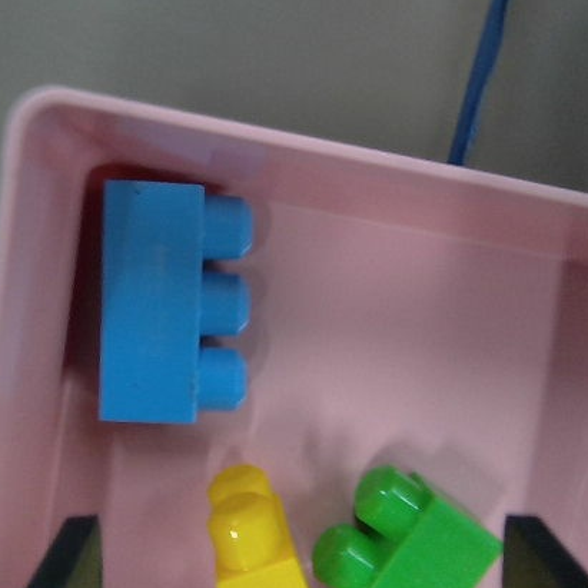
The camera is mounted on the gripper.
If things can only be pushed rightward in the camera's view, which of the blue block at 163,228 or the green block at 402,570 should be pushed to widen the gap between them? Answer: the green block
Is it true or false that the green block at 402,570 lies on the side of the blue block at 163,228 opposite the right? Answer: false
